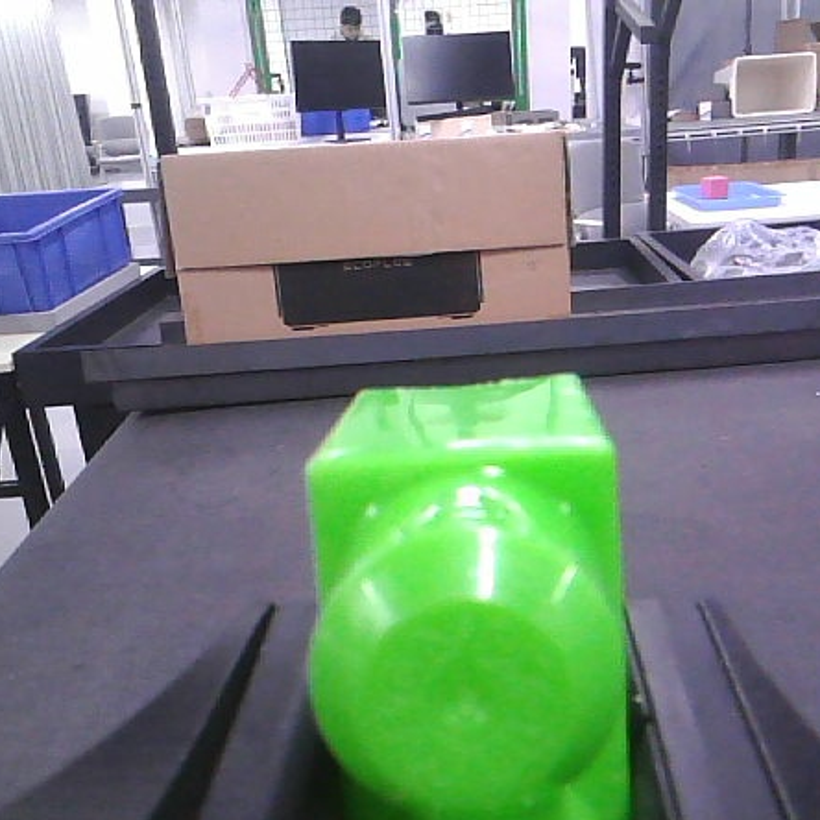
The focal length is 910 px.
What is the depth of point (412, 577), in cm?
8.1
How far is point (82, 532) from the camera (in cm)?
80.6
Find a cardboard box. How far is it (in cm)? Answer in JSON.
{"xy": [370, 235], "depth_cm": 101.8}
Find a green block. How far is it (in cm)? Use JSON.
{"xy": [468, 654], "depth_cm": 7.9}
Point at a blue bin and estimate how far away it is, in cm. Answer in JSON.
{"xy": [21, 253], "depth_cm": 150.5}
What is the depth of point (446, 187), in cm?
101.0
